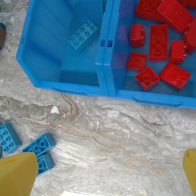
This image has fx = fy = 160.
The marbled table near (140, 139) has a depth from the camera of 29.1cm.
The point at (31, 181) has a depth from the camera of 9.1cm.
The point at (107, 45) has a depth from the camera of 21.7cm.
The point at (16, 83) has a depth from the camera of 40.6cm.
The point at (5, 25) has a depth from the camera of 45.0cm.
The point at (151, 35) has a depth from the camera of 29.3cm.
